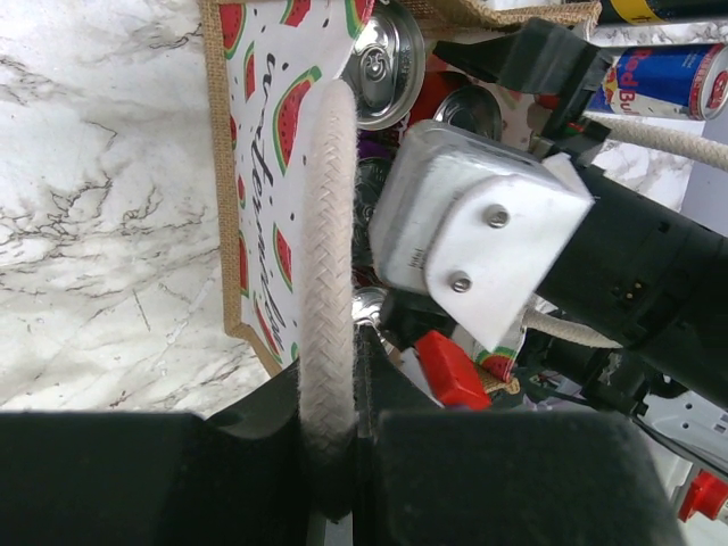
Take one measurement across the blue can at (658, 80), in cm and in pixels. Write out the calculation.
Real size ≈ 5.0 cm
Endpoints: (658, 47), (658, 116)
Size in pixels = 116 - 47 = 69 px
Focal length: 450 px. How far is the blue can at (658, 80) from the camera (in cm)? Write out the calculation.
Depth = focal length * real size / size in pixels = 450 * 5.0 / 69 = 32.6 cm
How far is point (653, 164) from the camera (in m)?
0.560
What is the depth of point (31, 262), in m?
0.248
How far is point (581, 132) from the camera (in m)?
0.196
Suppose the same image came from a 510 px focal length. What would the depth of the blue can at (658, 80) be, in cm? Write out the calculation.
Depth = focal length * real size / size in pixels = 510 * 5.0 / 69 = 37.0 cm
